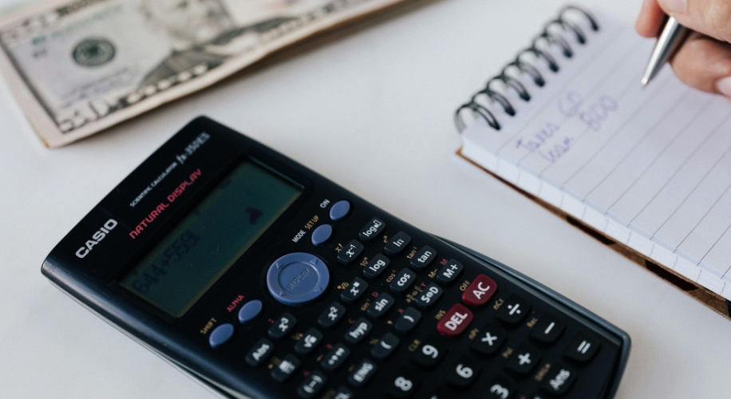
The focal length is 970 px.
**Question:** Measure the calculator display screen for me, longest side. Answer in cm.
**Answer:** 6.2 cm

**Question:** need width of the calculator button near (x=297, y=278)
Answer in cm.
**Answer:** 2.1 cm

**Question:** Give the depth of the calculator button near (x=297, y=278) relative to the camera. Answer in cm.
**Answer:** 31.3 cm

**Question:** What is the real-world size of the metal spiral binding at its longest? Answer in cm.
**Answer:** 6.6 cm

